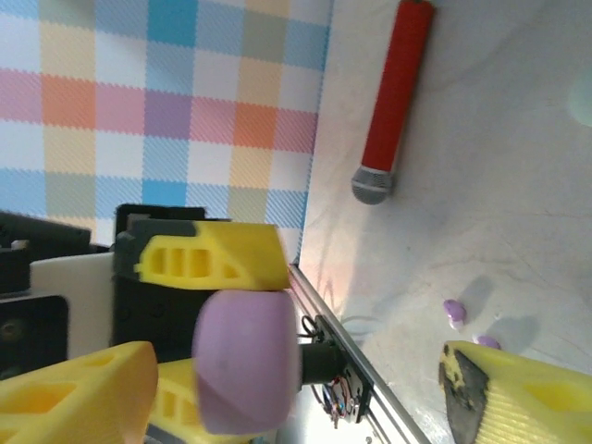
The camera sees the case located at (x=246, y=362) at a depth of 4 inches.
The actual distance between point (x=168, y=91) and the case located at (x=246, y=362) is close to 28 inches.
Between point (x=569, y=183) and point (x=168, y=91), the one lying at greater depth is point (x=168, y=91).
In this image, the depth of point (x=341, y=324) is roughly 23 inches.
